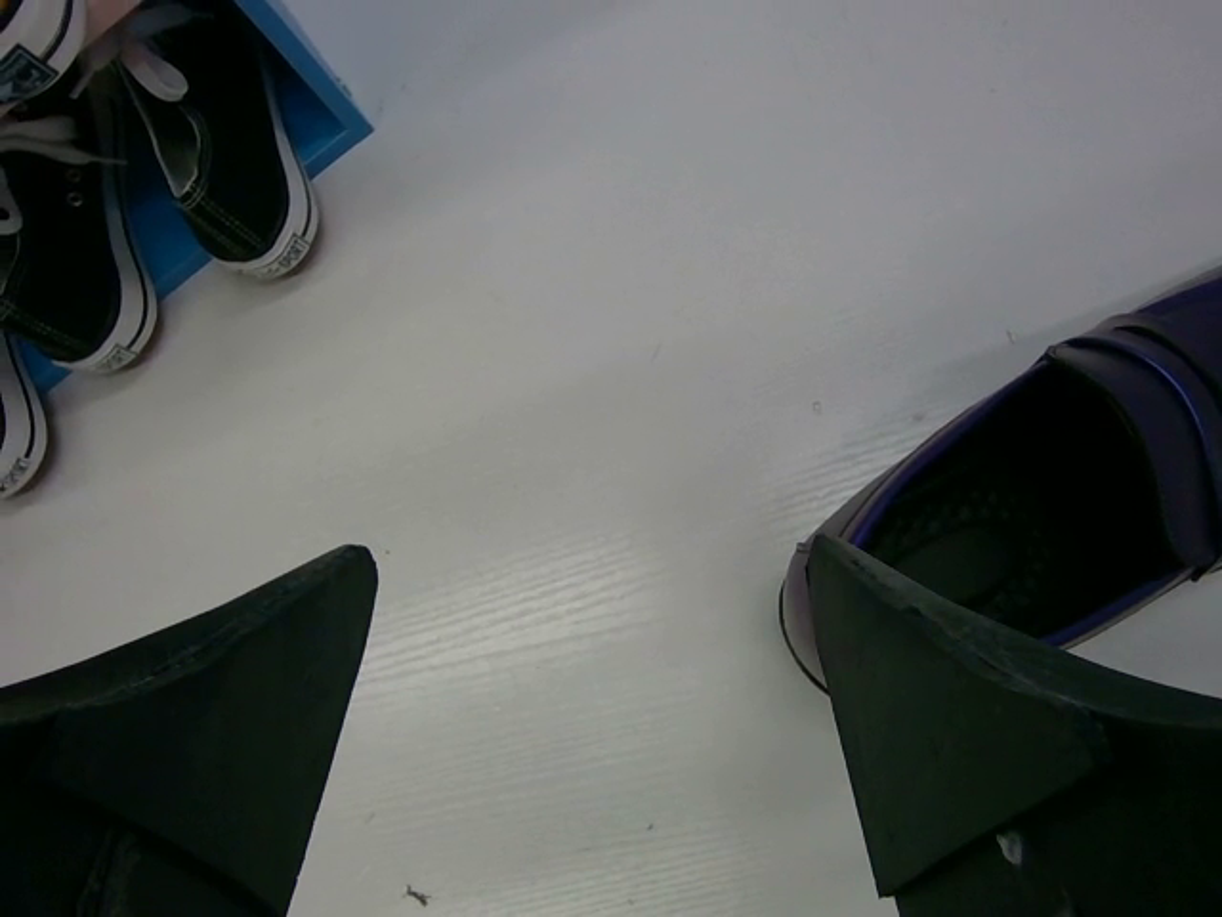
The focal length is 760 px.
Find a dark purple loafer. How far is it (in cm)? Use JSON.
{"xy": [1062, 505], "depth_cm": 29.3}
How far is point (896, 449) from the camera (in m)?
0.340
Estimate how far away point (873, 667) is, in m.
0.113
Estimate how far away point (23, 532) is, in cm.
44.1
